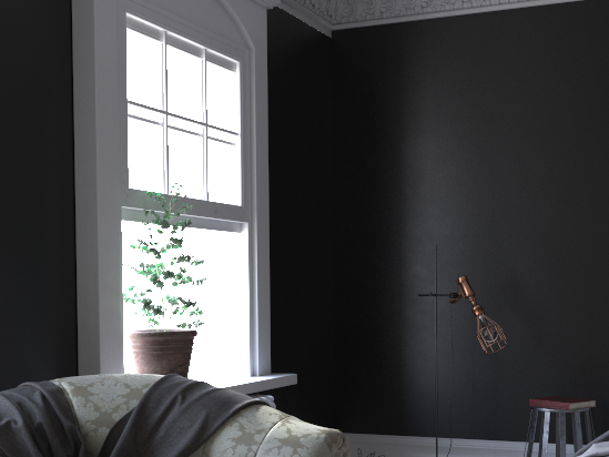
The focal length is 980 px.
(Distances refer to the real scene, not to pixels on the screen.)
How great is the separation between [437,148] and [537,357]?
5.76ft

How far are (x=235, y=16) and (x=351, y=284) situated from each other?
8.01 feet

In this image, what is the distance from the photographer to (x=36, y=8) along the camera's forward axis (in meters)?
4.77

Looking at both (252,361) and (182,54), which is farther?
(252,361)

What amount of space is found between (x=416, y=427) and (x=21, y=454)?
14.9ft

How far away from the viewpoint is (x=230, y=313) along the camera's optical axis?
6.47m

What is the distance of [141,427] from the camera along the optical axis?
3634mm

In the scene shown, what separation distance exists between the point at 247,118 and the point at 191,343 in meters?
1.77

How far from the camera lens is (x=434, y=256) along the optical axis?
24.6 feet

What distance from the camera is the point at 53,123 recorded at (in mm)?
4837

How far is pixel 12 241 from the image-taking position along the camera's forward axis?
4526 mm

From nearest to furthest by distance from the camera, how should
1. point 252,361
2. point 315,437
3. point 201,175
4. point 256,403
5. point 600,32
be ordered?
point 315,437 → point 256,403 → point 201,175 → point 252,361 → point 600,32

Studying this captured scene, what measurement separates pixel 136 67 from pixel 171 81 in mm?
333

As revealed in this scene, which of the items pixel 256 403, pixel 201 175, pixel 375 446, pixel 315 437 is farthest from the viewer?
pixel 375 446

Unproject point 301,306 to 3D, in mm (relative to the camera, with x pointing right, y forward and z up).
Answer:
(-24, 7274, -580)

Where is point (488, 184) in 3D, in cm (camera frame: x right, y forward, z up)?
(138, 736, 32)

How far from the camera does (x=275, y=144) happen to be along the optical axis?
275 inches

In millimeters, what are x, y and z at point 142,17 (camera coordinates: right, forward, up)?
(-853, 5380, 1110)

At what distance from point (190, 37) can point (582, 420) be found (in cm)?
382

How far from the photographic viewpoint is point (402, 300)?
759 cm

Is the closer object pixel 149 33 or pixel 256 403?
pixel 256 403

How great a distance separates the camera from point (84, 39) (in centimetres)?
496

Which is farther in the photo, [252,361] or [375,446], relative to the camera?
[375,446]
